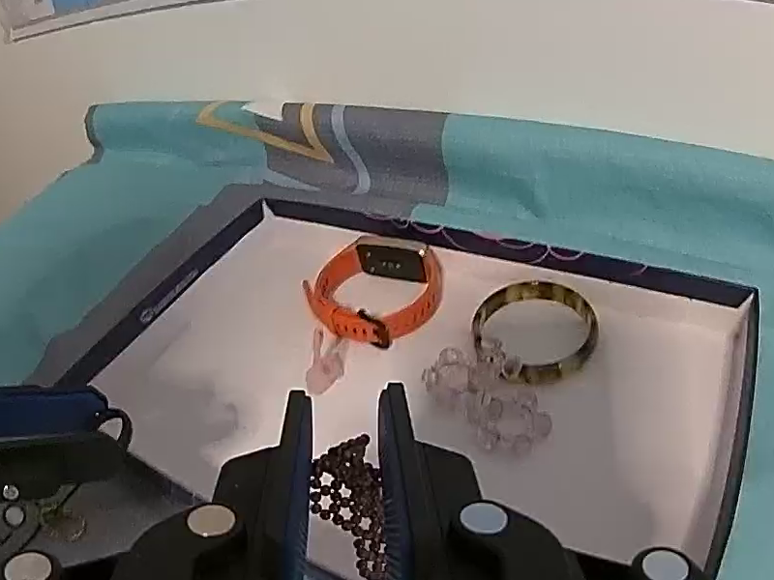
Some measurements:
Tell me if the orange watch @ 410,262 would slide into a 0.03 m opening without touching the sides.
no

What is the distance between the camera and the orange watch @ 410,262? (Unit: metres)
0.31 m

